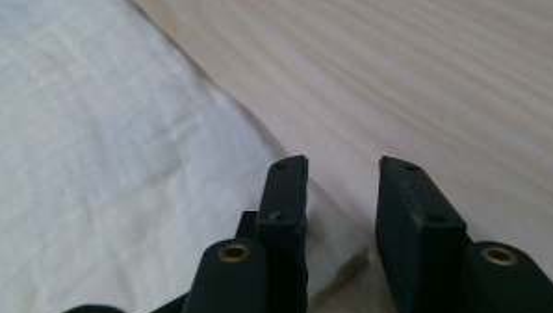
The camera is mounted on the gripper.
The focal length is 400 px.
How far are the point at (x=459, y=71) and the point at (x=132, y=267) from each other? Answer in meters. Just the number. 0.126
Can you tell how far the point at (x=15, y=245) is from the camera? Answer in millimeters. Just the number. 134
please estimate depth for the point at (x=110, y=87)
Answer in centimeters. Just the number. 16.2
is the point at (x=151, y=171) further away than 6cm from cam yep
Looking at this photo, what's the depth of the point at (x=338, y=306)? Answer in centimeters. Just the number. 10.7
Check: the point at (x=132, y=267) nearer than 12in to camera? yep
